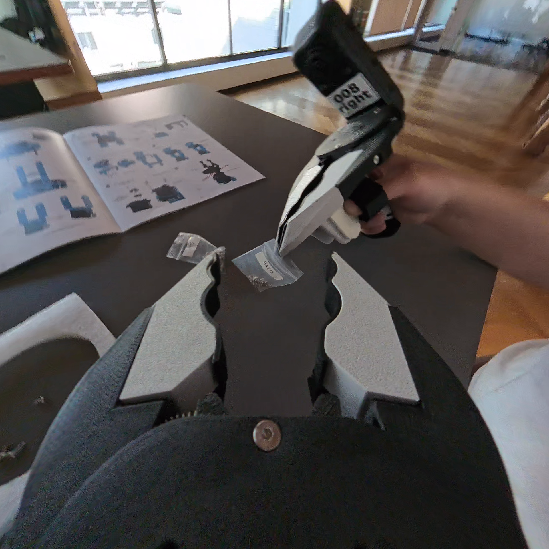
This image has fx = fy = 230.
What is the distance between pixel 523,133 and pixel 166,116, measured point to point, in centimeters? 540 cm
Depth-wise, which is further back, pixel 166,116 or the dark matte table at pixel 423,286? Pixel 166,116
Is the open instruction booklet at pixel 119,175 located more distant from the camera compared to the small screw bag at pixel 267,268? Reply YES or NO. YES
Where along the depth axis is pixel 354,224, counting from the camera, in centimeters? 20 cm
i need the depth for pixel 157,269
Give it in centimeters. 24 cm
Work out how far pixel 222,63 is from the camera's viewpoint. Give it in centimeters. 354 cm
